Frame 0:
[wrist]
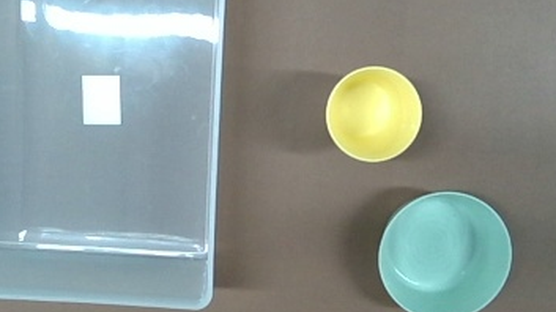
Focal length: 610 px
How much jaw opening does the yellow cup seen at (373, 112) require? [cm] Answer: 8.6 centimeters
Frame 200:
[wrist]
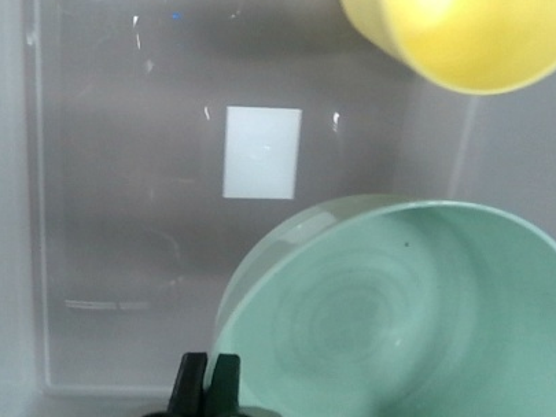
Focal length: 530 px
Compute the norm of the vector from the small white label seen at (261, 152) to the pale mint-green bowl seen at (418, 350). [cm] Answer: 11.6 centimeters
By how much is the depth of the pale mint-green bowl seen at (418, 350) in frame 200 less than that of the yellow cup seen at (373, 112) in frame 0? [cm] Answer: 36.3 centimeters
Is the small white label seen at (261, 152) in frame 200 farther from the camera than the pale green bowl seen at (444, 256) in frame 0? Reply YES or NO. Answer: NO
